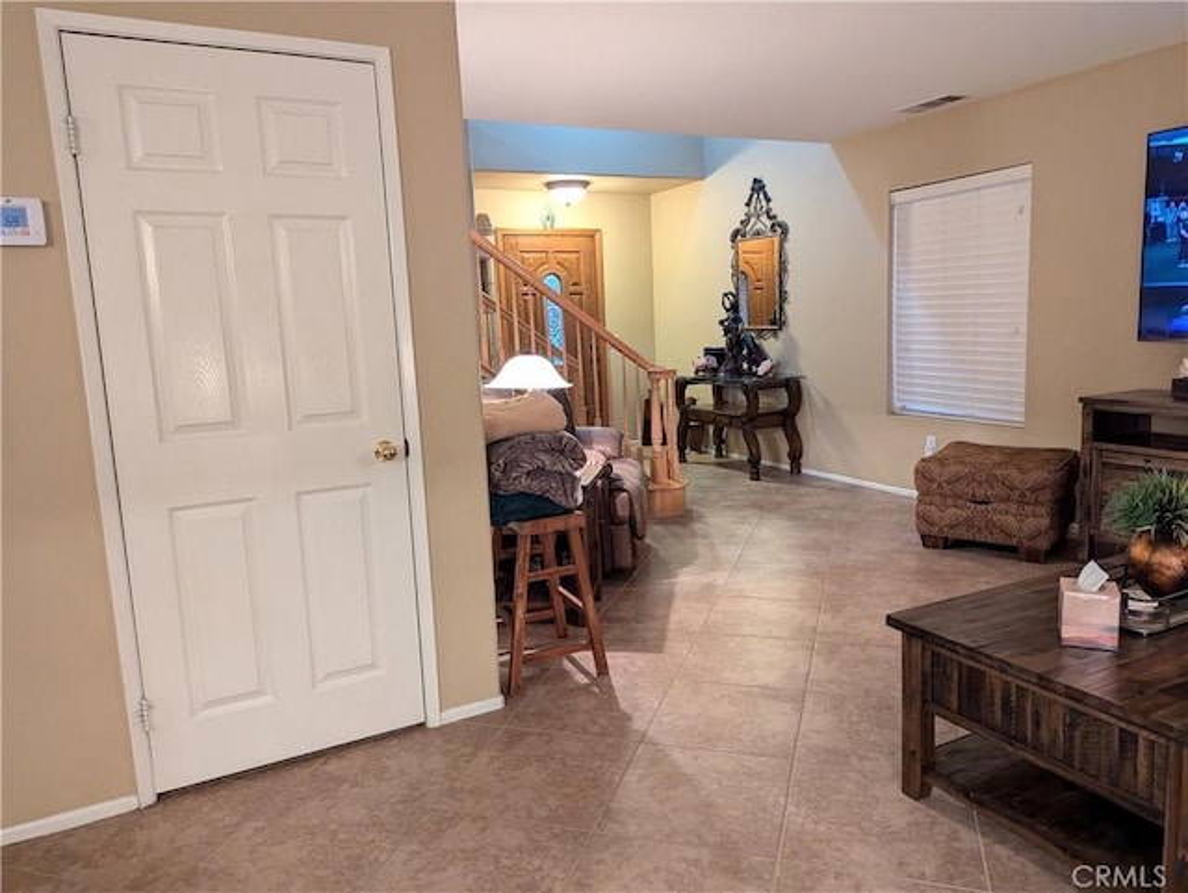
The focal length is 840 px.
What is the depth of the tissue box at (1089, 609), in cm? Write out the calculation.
Endpoints: (1073, 577), (1073, 647)
Real size ≈ 15.5 cm
Apparent size = 647 - 577 = 70 px
Distance = focal length · real size / apparent size = 840 · 15.5 / 70 = 186.0 cm
